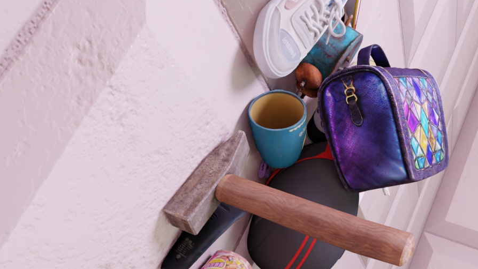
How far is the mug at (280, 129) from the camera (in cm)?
76.1
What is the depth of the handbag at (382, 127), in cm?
77.5
